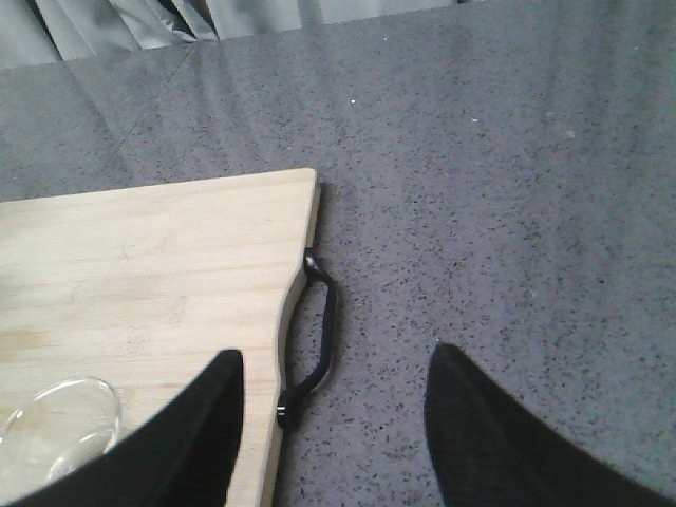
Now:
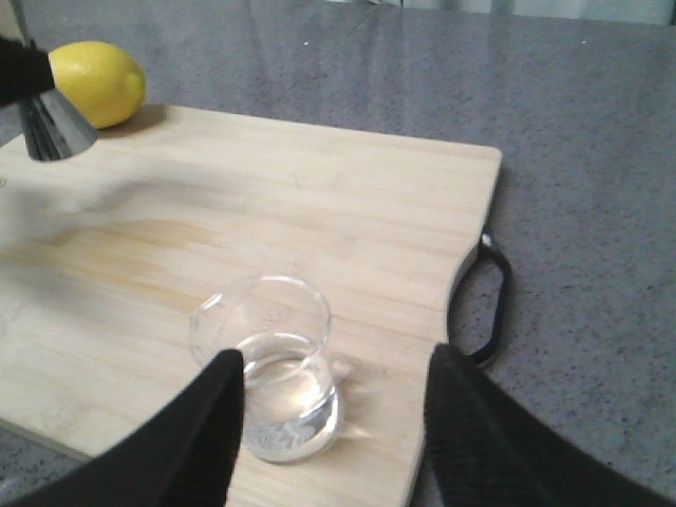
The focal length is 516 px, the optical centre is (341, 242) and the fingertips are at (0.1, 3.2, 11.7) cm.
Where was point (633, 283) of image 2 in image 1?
[441, 264]
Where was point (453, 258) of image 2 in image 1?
[280, 289]
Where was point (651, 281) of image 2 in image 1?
[455, 257]
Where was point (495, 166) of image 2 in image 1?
[311, 186]
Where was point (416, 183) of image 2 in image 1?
[241, 222]
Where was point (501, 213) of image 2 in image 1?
[326, 229]
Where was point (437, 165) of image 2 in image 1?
[259, 199]
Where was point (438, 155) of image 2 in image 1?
[259, 188]
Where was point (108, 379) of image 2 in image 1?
out of view
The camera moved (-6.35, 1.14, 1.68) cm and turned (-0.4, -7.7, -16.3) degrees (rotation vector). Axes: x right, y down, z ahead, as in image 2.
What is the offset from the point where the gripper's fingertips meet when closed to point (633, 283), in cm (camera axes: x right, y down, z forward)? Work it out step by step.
In image 1: (441, 264)
Lens distortion: small
Corrected for the turn = (441, 264) rotated by (0.4, 7.7, 16.3) degrees = (504, 299)
Parallax in x = 504 - 633 = -129 px
Pixels from centre = 504 - 341 = 163 px
Depth = (focal length · move right - pixels from centre · move ahead) / parallax = (516 · (-6.35) - 163 · 1.68) / (-129) = (-3276.6 - 273.84) / (-129) = -3550.44 / (-129) = 27.5 cm
Right of the camera ≈ 15.4 cm
Down from the camera ≈ 2.2 cm
From the fingertips = (right, down, depth) - fingertips = (15.4, 2.2, 27.5) - (0.1, 3.2, 11.7) = (15.3, -1.0, 15.8) cm
If I closed now, would that point be between the fingertips? no
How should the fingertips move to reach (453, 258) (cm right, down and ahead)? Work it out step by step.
In image 1: (280, 289)
Lens distortion: small
Corrected for the turn = (280, 289) rotated by (0.4, 7.7, 16.3) degrees = (339, 276)
Parallax in x = 339 - 453 = -114 px
Pixels from centre = 339 - 341 = -2 px
Depth = (focal length · move right - pixels from centre · move ahead) / parallax = (516 · (-6.35) - (-2) · 1.68) / (-114) = (-3276.6 - (-3.36)) / (-114) = -3273.24 / (-114) = 28.7 cm
Right of the camera = (x - centre x) · depth / focal length = (453 - 341) · 28.7 / 516 = 6.2 cm
Down from the camera = (y - centre y) · depth / focal length = (258 - 242) · 28.7 / 516 = 0.9 cm
From the fingertips = (right, down, depth) - fingertips = (6.2, 0.9, 28.7) - (0.1, 3.2, 11.7) = (6.1, -2.3, 17.0) cm
If I closed now, would that point be between the fingertips? no
